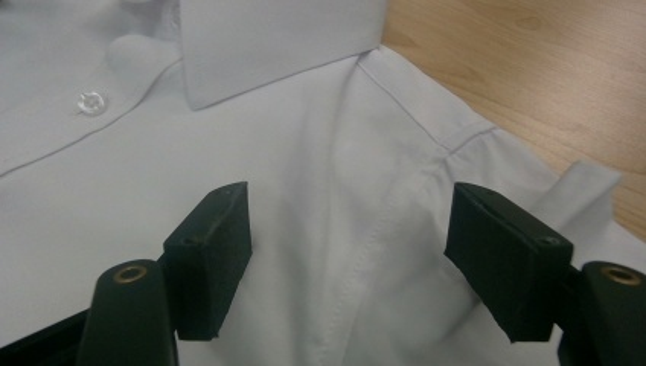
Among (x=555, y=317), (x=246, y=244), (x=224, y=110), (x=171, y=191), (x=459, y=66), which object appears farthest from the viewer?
(x=459, y=66)

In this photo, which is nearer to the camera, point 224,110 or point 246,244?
point 246,244

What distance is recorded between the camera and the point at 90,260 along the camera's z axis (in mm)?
104

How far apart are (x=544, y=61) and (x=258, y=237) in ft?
0.53

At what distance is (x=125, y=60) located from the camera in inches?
5.33

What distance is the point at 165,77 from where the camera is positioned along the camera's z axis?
0.444 feet

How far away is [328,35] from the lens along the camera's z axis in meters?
0.14

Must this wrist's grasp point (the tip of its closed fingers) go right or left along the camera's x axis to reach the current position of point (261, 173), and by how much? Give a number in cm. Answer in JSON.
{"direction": "left", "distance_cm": 3.1}

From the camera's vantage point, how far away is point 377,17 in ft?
0.49

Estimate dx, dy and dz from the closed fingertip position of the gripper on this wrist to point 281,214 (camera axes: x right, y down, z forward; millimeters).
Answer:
(-23, 4, 2)

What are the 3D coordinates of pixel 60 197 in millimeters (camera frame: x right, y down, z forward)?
(-91, 5, 114)

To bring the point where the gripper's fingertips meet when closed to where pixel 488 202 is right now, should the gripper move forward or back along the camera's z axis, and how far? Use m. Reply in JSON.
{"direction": "back", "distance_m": 0.032}

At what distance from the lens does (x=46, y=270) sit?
102 mm

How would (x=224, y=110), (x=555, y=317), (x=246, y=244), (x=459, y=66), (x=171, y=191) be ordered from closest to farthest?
1. (x=555, y=317)
2. (x=246, y=244)
3. (x=171, y=191)
4. (x=224, y=110)
5. (x=459, y=66)

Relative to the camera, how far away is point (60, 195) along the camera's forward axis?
0.11 metres

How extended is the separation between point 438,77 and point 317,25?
61 millimetres

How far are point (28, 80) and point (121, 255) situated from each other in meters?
0.10

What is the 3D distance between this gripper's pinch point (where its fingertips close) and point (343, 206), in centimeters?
0.7

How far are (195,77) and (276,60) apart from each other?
0.03 metres

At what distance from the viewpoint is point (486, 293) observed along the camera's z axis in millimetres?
75

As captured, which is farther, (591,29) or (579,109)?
(591,29)

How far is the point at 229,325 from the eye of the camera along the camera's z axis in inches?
3.84

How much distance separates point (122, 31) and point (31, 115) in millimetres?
55

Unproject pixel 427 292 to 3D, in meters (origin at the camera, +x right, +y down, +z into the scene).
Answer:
(0.033, 0.034, 0.104)

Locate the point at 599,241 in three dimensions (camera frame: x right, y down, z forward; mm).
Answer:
(81, 17, 96)

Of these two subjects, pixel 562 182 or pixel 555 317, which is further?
pixel 562 182

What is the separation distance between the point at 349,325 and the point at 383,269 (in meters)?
0.02
